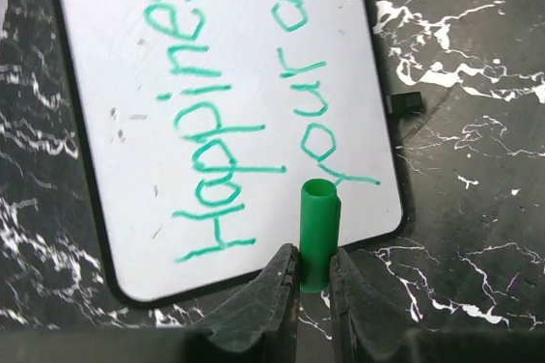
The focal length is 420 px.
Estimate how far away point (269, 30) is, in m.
0.265
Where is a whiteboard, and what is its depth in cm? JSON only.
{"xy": [230, 95], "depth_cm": 24.6}
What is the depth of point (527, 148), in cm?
30.4
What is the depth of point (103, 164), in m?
0.205
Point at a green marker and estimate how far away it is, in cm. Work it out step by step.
Pixel: (320, 206)
Opposite edges: (300, 235), (338, 236)
Size in the image = sqrt((338 - 300)^2 + (236 - 235)^2) = 38 px
Actual size: about 1.2 cm
Depth = focal length * actual size / size in the image = 420 * 1.2 / 38 = 13.3 cm
